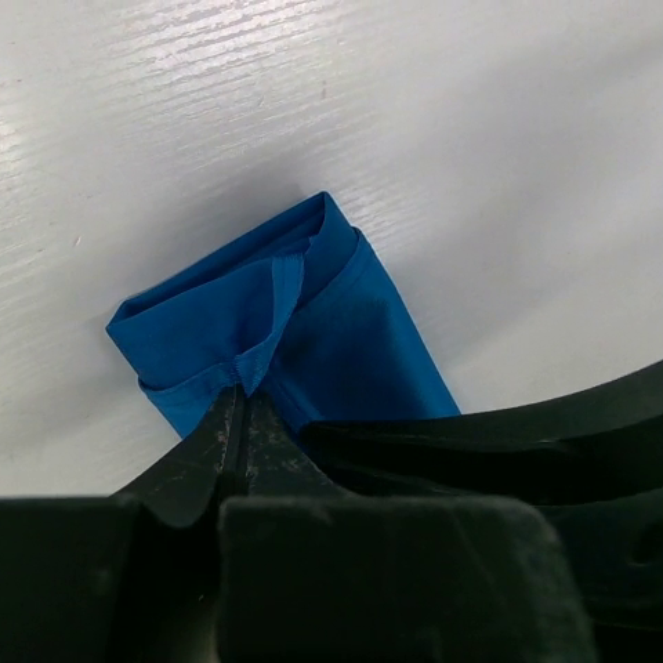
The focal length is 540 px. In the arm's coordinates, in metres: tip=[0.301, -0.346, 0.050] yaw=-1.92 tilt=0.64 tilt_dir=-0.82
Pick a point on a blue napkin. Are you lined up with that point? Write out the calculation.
Blue napkin: at (293, 314)
Spot straight below the gripper: (215, 355)
Offset right in the image ≈ 0.020 m
Offset up in the image ≈ 0.017 m
Image right, in the arm's axes = (cos(yaw), sin(yaw)) = (cos(-1.92), sin(-1.92)) = (-0.342, -0.940)
Image up, in the arm's axes = (-sin(yaw), cos(yaw)) = (0.940, -0.342)
Move = offset right × image right + offset up × image up = 0.020 × (-0.342, -0.940) + 0.017 × (0.940, -0.342) = (0.009, -0.025) m
New position = tip + move = (0.301, -0.346) + (0.009, -0.025) = (0.310, -0.371) m
Length of the move = √(0.009² + (-0.025)²) = 0.027 m
Lined up (within 0.02 m)? 0.027 ≥ 0.02, so no
